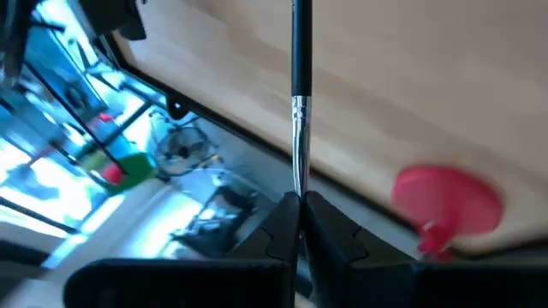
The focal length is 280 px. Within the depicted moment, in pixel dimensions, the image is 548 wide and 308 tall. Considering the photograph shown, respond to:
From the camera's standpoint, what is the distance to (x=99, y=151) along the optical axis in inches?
90.78

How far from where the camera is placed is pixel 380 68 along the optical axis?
324 millimetres

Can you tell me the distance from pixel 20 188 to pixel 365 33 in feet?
12.71

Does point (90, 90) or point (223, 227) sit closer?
point (90, 90)

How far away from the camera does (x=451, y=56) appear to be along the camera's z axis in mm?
274

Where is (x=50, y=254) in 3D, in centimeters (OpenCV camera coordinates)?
(-270.1, 116.7, 327.4)

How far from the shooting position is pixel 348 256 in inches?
2.38

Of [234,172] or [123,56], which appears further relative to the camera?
[234,172]

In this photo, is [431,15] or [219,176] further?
[219,176]

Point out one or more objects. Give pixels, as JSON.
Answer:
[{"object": "thin makeup brush", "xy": [300, 76]}]

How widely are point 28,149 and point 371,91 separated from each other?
11.415 feet

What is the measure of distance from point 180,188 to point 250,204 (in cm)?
116.4

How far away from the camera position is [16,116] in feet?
8.49

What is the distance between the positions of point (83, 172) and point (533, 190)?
107.00 inches

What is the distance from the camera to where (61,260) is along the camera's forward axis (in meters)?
3.31

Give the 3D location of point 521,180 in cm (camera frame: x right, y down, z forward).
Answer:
(30.1, 3.0, 33.8)

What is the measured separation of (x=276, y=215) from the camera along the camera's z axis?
0.269 ft

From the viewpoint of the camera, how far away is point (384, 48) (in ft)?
1.00
